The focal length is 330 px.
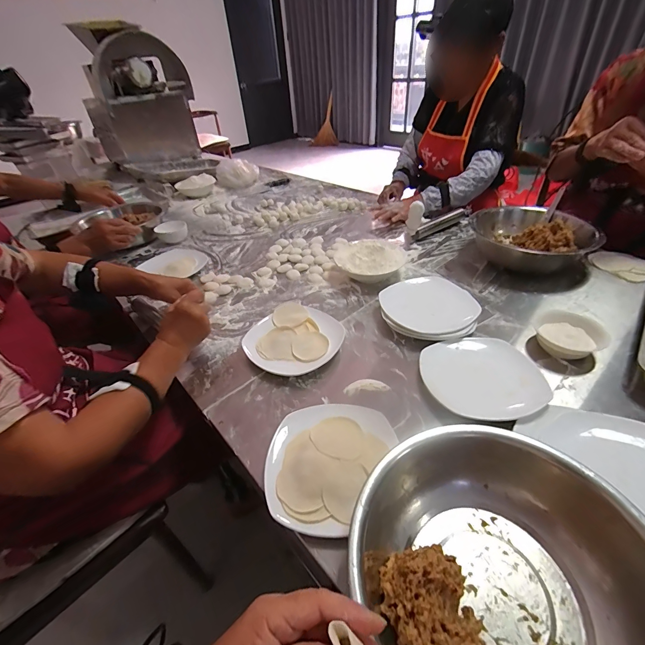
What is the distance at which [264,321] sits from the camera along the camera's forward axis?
0.687 metres

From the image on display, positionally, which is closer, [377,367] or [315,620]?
[315,620]

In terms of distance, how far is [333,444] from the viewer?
0.458 metres

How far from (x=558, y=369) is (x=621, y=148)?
1.659 ft

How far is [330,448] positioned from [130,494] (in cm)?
35.1

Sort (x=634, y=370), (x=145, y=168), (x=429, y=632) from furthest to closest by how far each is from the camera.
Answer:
1. (x=145, y=168)
2. (x=634, y=370)
3. (x=429, y=632)

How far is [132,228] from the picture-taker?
81.9cm

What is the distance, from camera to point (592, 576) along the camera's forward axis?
33.2 centimetres

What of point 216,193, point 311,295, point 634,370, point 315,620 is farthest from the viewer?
point 216,193

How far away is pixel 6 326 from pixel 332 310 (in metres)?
0.533

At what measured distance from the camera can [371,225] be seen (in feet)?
3.370

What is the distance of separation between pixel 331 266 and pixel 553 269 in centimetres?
51.2

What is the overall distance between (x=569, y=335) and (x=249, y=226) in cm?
94.9

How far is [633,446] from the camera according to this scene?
0.396 metres

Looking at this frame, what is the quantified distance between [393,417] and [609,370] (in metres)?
0.380

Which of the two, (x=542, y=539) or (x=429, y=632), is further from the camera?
(x=542, y=539)

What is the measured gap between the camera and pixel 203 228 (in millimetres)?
1177

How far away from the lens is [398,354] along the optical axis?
621mm

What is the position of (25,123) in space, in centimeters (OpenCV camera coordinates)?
(-181.6, -121.7, 202.3)

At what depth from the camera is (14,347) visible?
17.65 inches

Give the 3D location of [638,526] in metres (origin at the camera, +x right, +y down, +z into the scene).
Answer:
(0.296, 0.192, 0.310)

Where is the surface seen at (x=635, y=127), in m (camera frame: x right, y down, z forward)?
(0.638, -0.399, 0.676)
